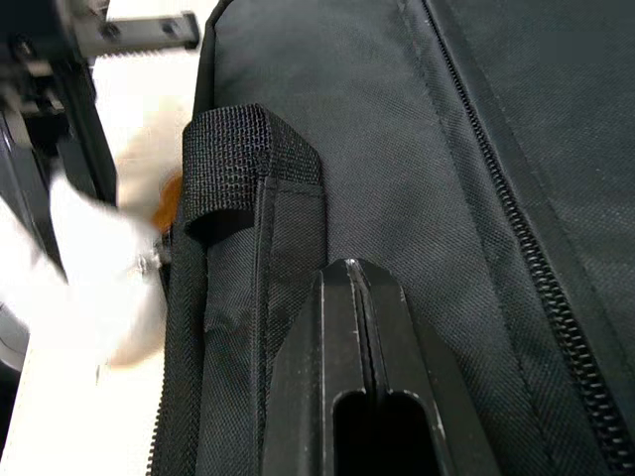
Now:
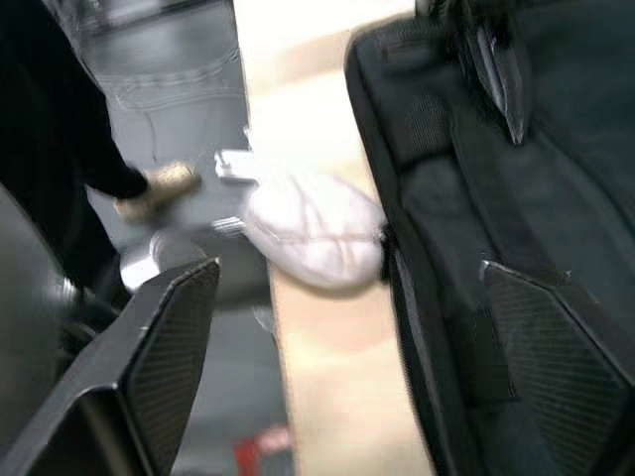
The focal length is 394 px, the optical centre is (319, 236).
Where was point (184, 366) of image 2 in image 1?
on the gripper
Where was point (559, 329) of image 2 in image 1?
on the gripper
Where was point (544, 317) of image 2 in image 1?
on the gripper
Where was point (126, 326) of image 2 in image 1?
on the gripper
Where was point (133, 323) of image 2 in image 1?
on the gripper
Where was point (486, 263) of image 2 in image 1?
on the gripper
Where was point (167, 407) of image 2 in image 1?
on the gripper
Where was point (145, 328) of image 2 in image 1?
on the gripper
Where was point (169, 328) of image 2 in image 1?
on the gripper
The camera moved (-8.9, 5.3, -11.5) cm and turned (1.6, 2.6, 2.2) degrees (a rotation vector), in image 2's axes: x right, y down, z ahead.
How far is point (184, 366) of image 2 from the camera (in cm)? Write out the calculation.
In image 1: it moves with the camera, so can't triangulate
Depth ≈ 7.5 cm
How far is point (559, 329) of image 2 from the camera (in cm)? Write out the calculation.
In image 1: it moves with the camera, so can't triangulate
Depth ≈ 7.1 cm
